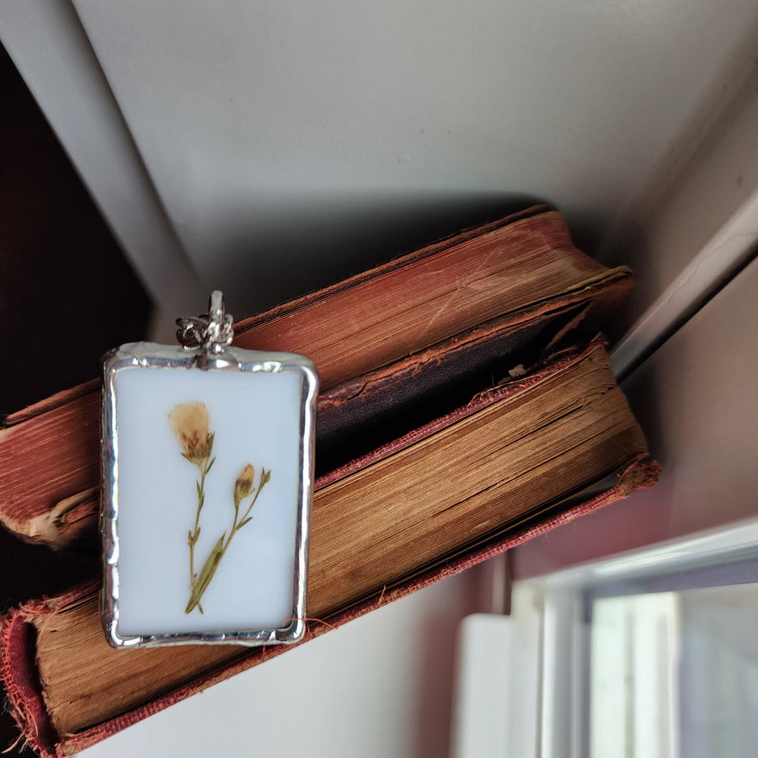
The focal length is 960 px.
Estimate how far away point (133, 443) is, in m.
0.170
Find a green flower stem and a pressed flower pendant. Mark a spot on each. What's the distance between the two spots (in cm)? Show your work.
Green flower stem: at (197, 529), depth ≈ 17.4 cm
Pressed flower pendant: at (205, 488), depth ≈ 17.3 cm
Gap in the image plane ≈ 0.8 cm
Depth gap = 17.4 - 17.3 = 0.1 cm
Straight-line distance = √(gap in the image plane² + depth gap²) = √(0.8² + 0.1²) = 0.8 cm
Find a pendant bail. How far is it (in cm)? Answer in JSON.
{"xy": [207, 328], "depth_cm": 16.8}
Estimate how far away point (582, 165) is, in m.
0.175
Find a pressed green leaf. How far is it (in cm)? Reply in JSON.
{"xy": [206, 573], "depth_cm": 17.4}
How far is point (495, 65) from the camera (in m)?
0.156
